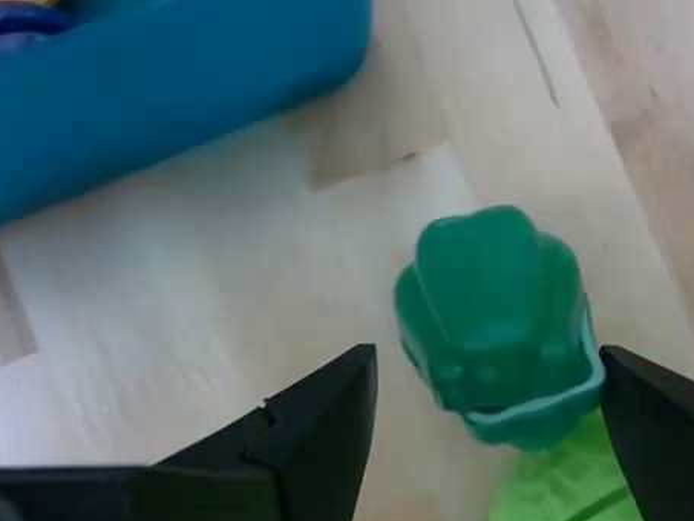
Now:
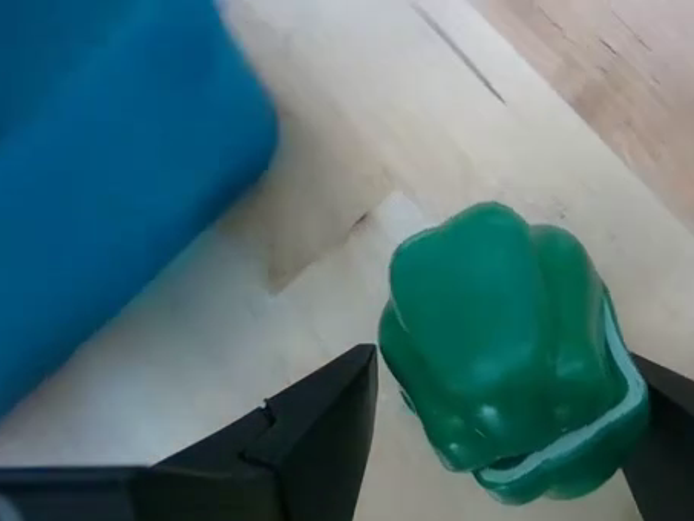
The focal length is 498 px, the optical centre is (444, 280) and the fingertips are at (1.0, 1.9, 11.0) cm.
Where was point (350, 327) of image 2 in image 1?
[371, 249]
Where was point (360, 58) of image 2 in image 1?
[454, 22]
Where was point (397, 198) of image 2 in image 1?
[444, 151]
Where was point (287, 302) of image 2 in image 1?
[321, 203]
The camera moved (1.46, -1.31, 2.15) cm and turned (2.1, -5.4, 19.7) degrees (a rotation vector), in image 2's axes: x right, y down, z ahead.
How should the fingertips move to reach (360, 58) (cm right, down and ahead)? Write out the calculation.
Same point in image 1: (454, 22)
Lens distortion: small
With the camera's turn undone = (454, 22) rotated by (-2.1, 5.4, -19.7) degrees = (417, 48)
Parallax in x = 417 − 360 = 57 px
Pixels from centre = 417 − 444 = -27 px
Depth = (focal length × move right − pixels from centre × move ahead) / parallax = (498 × 1.46 − (-27) × 2.15) / 57 = (727.08 − (-58.05)) / 57 = 785.13 / 57 = 13.8 cm
Right of the camera = (x − centre x) × depth / focal length = (360 − 444) × 13.8 / 498 = -2.3 cm
Down from the camera = (y − centre y) × depth / focal length = (58 − 280) × 13.8 / 498 = -6.2 cm
From the fingertips = (right, down, depth) − fingertips = (-2.3, -6.2, 13.8) − (1.0, 1.9, 11.0) = (-3.3, -8.1, 2.8) cm
If I closed now, would that point be between the fingertips? no
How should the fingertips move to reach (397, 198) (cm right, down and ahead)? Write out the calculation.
Same point in image 1: (444, 151)
Lens distortion: small
With the camera's turn undone = (444, 151) rotated by (-2.1, 5.4, -19.7) degrees = (450, 169)
Parallax in x = 450 − 397 = 53 px
Pixels from centre = 450 − 444 = 6 px
Depth = (focal length × move right − pixels from centre × move ahead) / parallax = (498 × 1.46 − 6 × 2.15) / 53 = (727.08 − 12.9) / 53 = 714.18 / 53 = 13.5 cm
Right of the camera = (x − centre x) × depth / focal length = (397 − 444) × 13.5 / 498 = -1.3 cm
Down from the camera = (y − centre y) × depth / focal length = (198 − 280) × 13.5 / 498 = -2.2 cm
From the fingertips = (right, down, depth) − fingertips = (-1.3, -2.2, 13.5) − (1.0, 1.9, 11.0) = (-2.3, -4.1, 2.5) cm
If I closed now, would that point be between the fingertips? no
